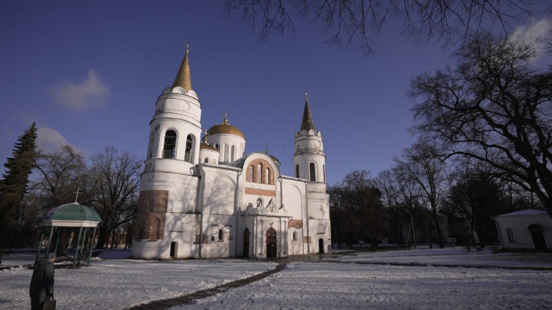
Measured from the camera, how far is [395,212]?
163ft

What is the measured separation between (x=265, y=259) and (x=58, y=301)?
20279 millimetres

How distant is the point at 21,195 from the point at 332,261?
25131 mm

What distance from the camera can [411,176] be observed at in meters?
33.7

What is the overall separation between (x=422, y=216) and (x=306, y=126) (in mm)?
32452

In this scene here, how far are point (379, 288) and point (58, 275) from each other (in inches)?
529

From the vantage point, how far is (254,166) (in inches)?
1262

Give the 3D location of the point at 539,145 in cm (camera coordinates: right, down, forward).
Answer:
(1312, -48, 1438)

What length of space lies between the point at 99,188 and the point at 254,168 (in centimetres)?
1641

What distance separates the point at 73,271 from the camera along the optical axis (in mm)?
14180

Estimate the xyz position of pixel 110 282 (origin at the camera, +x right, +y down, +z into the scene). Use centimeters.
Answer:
(-612, 472, 1070)

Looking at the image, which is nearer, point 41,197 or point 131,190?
point 41,197

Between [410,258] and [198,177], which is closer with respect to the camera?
[410,258]

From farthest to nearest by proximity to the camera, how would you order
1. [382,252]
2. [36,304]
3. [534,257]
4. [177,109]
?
[382,252] > [177,109] > [534,257] > [36,304]

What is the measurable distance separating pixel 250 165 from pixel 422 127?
1898cm

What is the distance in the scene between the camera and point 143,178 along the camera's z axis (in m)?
26.0

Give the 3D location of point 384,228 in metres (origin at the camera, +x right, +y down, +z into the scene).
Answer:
(17.40, 11.71, 46.31)

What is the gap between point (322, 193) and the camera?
119 ft

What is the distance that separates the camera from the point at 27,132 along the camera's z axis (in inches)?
1110

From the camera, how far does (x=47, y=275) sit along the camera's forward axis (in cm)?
612

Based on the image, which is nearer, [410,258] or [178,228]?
[410,258]

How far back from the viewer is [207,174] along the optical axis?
28281mm

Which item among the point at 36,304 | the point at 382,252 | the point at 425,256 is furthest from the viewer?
the point at 382,252
